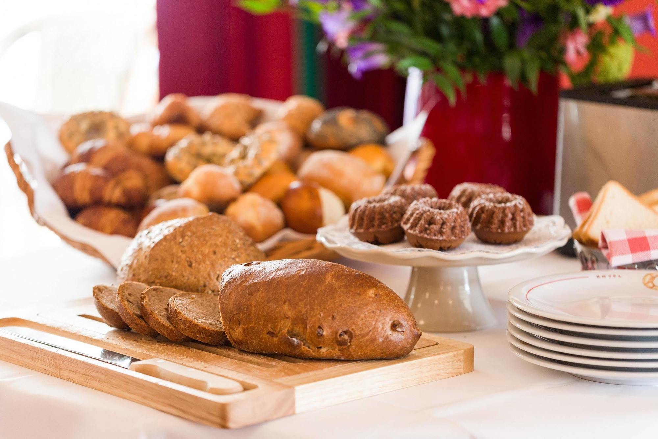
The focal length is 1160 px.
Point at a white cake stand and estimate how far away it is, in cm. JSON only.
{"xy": [447, 270], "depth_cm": 116.7}
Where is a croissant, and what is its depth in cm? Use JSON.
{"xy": [121, 161], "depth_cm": 148.9}
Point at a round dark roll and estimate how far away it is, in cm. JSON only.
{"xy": [345, 129], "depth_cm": 157.0}
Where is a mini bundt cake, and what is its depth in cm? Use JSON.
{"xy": [435, 224], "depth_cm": 111.6}
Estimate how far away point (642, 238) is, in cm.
113.6
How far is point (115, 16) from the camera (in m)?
2.13
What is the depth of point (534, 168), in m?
1.52
